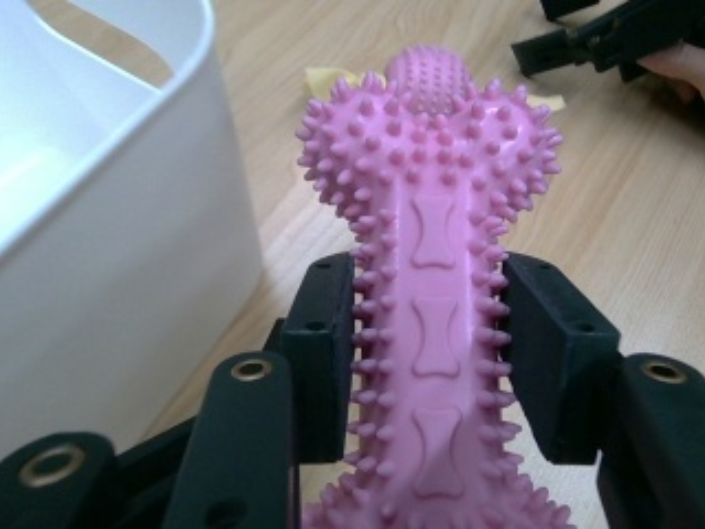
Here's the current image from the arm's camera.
Query: The point at [397, 186] nearer to the lens than the point at [668, 241]?
Result: yes
Query: The point at [490, 320] nearer to the lens than the point at [87, 195]?
Result: yes
Query: The point at [492, 208] nearer to the lens than the point at [280, 378]?
Result: no
Query: Determine the distance from the point at [529, 366] to the pink spiky bone toy near [432, 274]. Round it.
Result: 1 in
Query: Distance of the pink spiky bone toy near [432, 274] from the lens? Round it.
Result: 3 in
Query: So how far away from us is the point at [529, 366] in this picture? Round it.
Result: 3 in
Query: how far is the point at [87, 195] from the point at [280, 378] in real life
Round it.
Result: 3 in
